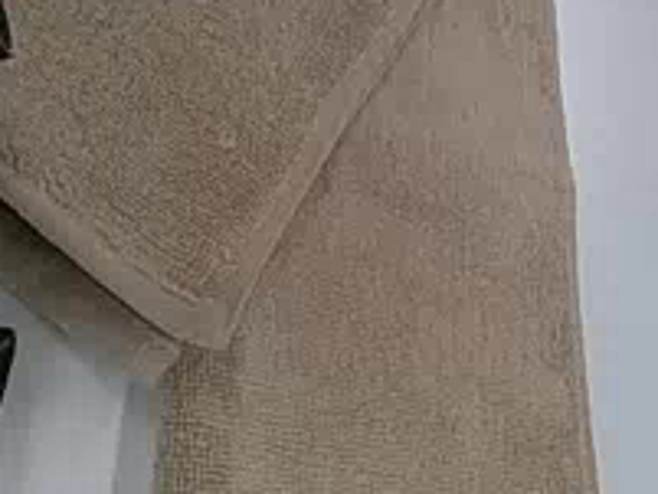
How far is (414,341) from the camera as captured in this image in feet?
0.816

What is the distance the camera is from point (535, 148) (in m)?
0.306

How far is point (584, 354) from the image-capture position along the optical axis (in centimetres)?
28.8

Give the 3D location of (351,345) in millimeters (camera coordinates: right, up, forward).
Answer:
(7, -32, 237)

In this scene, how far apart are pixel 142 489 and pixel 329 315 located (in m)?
0.077

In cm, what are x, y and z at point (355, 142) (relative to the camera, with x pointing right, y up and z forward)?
(0.9, 3.9, 26.0)

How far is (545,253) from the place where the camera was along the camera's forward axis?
290 mm

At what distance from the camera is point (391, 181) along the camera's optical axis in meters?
0.264

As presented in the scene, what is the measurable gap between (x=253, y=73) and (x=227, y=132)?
0.088 feet

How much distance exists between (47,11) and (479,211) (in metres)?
0.172

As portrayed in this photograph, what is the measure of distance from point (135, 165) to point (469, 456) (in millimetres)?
146

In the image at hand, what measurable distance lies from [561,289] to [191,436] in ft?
0.530

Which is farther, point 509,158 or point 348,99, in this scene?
point 509,158

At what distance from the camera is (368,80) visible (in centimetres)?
26.6

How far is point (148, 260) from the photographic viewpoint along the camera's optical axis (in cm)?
20.4

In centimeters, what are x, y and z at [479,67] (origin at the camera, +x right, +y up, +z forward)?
(6.4, 7.7, 30.4)

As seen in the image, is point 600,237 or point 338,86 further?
point 600,237

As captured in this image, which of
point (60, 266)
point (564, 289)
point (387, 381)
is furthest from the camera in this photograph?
point (564, 289)

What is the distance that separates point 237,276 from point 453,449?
9.5 centimetres

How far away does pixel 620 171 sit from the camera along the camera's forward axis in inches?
13.36

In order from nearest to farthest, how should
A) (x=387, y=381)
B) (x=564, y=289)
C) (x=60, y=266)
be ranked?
(x=60, y=266)
(x=387, y=381)
(x=564, y=289)

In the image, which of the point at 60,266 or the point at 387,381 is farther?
the point at 387,381

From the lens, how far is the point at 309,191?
0.804ft
